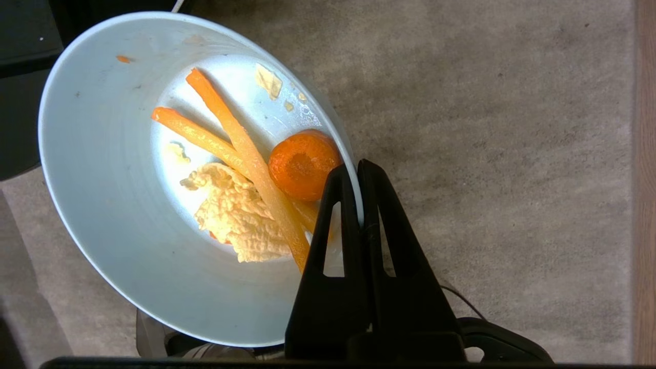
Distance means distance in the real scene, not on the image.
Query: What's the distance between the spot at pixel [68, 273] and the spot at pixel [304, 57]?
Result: 35.6in
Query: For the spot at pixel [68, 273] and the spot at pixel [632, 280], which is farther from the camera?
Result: the spot at pixel [68, 273]
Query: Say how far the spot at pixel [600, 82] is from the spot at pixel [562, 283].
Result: 16.5in
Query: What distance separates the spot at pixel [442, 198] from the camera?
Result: 26.9in
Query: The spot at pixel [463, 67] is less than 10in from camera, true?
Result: no
